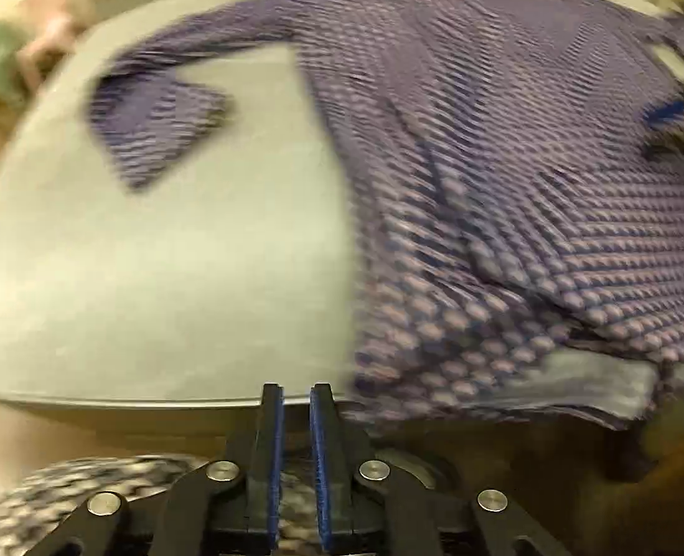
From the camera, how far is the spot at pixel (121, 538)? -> about 5.3 centimetres
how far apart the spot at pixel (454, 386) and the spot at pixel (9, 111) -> about 244.5 centimetres
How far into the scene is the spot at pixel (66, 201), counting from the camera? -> about 29.5 centimetres
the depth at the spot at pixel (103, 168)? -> about 31.0 centimetres
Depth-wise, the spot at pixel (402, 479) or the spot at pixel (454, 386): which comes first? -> the spot at pixel (402, 479)
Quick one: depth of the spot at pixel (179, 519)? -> about 5.8 centimetres
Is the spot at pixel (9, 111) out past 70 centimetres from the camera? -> yes
